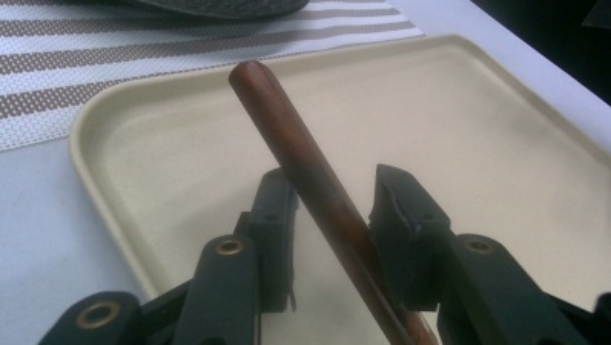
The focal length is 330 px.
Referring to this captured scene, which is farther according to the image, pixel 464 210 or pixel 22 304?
pixel 464 210

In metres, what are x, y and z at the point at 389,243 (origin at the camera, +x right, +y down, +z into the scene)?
(0.021, 0.018, 0.084)

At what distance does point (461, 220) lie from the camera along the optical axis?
0.612 feet

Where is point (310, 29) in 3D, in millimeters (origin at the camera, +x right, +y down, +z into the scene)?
(4, -109, 254)

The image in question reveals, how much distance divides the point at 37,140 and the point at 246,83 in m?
0.091

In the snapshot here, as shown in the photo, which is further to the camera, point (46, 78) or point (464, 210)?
point (464, 210)

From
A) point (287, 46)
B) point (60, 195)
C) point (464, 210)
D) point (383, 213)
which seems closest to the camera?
point (383, 213)

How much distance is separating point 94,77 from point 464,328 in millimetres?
167

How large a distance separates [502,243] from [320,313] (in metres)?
0.126

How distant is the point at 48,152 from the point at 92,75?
4.6 centimetres

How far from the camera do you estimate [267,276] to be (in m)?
0.074

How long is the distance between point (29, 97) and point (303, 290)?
5.12 inches

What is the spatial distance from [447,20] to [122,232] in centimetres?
43.6

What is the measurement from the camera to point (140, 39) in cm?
17.3

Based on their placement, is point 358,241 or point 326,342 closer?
point 358,241

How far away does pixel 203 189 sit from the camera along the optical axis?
13.3 cm

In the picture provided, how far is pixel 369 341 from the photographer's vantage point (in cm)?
12.2

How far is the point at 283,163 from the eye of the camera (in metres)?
0.088

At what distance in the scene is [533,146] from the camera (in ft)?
0.927

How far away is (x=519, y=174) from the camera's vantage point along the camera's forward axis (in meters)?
0.245

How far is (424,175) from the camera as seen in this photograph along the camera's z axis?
0.197 meters

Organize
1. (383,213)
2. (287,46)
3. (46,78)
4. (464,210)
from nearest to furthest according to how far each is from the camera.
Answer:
(383,213) → (46,78) → (464,210) → (287,46)

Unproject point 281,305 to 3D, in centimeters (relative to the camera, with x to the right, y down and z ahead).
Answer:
(-0.5, 3.1, 7.7)
